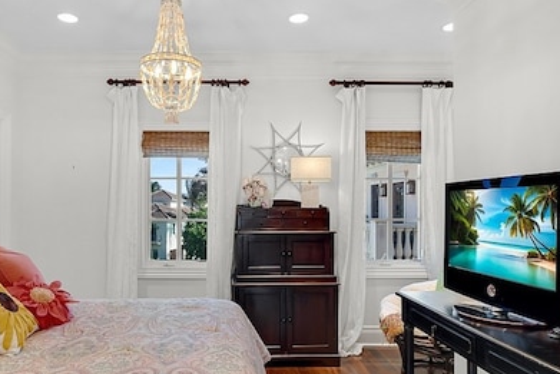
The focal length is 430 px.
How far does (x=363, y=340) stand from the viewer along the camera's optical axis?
4.29m

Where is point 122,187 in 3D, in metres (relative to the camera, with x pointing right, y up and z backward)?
(-1.52, 0.00, -4.01)

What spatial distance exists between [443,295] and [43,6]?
11.0 ft

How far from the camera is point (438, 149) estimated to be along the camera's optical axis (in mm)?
4391

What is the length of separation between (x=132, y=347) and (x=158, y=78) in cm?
132

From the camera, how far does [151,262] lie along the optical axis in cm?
419

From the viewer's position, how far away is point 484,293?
2.19 m

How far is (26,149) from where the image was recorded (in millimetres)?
3995

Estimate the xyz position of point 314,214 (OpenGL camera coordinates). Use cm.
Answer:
(29, -25, -391)

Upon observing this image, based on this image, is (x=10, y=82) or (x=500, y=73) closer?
(x=500, y=73)

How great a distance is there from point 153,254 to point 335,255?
1811 millimetres

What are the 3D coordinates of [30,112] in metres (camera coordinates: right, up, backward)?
(-2.44, 0.73, -4.01)

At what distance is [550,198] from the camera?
1852 millimetres

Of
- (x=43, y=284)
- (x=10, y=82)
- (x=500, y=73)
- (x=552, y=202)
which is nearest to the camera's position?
(x=552, y=202)

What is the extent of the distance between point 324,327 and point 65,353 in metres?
2.46

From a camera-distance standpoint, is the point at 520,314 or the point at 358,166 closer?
the point at 520,314

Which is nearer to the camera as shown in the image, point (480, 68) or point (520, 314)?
point (520, 314)

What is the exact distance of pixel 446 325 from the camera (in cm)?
219

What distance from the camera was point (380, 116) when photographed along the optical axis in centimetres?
441

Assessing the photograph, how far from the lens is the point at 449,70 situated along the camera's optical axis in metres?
4.44

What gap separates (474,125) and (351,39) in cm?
154

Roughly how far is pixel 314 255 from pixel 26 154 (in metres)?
2.93

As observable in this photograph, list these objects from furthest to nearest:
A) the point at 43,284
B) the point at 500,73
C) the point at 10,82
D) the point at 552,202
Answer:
the point at 10,82, the point at 500,73, the point at 43,284, the point at 552,202
